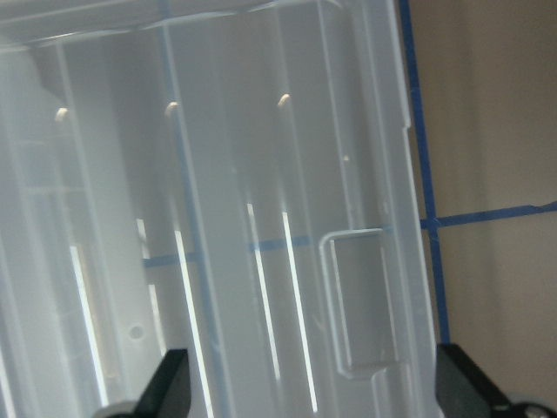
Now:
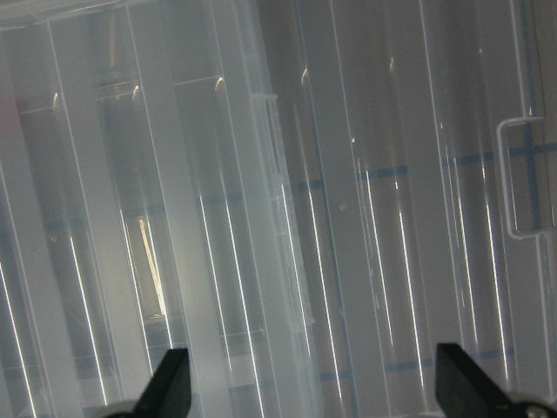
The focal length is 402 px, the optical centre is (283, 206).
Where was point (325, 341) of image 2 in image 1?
out of view
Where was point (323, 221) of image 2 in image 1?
[197, 300]
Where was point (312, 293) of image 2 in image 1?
hidden
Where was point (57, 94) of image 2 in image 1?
out of view
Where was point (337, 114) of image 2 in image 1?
[211, 178]
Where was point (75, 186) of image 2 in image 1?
out of view
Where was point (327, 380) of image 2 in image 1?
out of view
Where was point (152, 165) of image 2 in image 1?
out of view
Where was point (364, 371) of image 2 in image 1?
out of view
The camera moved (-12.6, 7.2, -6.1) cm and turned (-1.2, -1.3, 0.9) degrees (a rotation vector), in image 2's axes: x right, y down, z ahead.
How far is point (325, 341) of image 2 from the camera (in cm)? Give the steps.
In image 1: out of view, so can't triangulate
Depth by eye ≈ 49.6 cm
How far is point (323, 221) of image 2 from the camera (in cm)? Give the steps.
In image 1: (197, 300)
Lens distortion: small
Corrected for the turn = (197, 300) rotated by (1.2, 1.3, -0.9) degrees = (208, 292)
Shift in x = 208 − 323 = -115 px
Pixels from centre = 208 − 283 = -75 px
Depth = (focal length × move right − pixels from centre × move ahead) / shift = (402 × (-12.6) − (-75) × (-6.1)) / (-115) = (-5065.2 − 457.5) / (-115) = -5522.7 / (-115) = 48.0 cm
